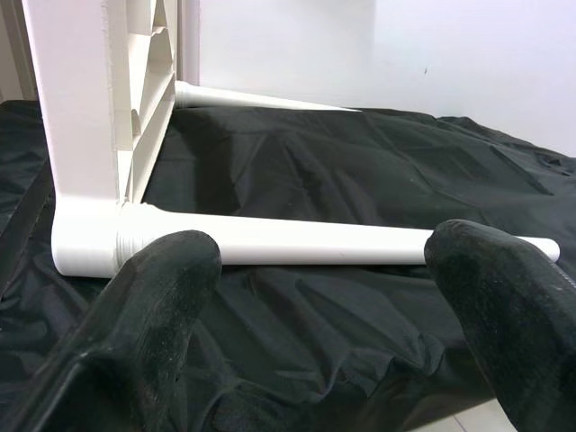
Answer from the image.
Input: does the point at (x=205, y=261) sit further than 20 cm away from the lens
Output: No.
